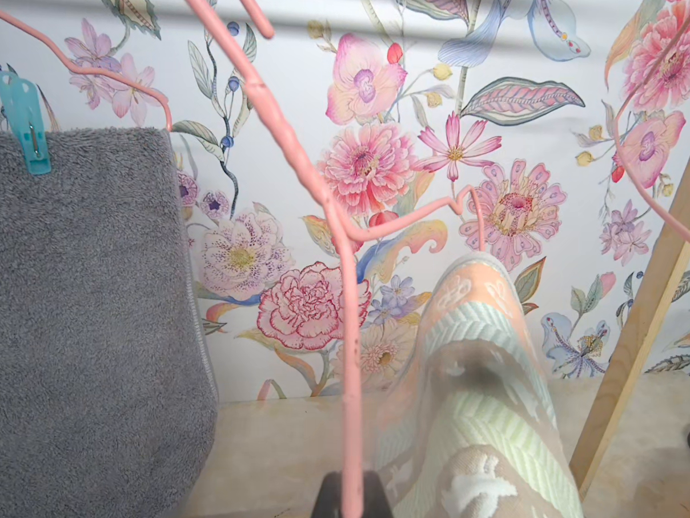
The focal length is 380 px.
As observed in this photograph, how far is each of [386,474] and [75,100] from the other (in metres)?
0.454

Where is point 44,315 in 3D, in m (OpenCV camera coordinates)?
(-0.216, 0.039, 0.280)

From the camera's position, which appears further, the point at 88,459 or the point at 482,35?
the point at 482,35

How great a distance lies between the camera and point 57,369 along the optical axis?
0.291 meters

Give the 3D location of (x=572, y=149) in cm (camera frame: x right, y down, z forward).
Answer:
(30.3, -13.5, 51.0)

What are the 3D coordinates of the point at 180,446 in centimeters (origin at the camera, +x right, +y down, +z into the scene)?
(-15.6, 16.7, 36.2)

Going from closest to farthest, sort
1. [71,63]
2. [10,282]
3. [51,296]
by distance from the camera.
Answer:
[10,282] < [51,296] < [71,63]

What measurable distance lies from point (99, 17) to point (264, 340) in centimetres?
38.4

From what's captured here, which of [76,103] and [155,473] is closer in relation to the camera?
[155,473]

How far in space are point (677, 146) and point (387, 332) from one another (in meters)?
0.474

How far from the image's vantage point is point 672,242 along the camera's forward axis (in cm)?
31.2

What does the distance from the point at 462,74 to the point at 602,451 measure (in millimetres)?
418

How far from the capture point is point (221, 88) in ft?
1.400

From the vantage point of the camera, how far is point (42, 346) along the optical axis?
0.282m

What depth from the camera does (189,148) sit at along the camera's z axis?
443 millimetres

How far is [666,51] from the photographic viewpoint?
0.470 m

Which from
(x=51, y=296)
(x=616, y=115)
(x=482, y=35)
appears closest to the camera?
(x=51, y=296)

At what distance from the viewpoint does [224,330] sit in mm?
532

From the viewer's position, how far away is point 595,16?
1.493 ft

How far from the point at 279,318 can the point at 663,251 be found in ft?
1.412

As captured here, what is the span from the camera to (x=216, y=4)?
1.309ft

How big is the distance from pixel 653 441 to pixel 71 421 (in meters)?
0.727
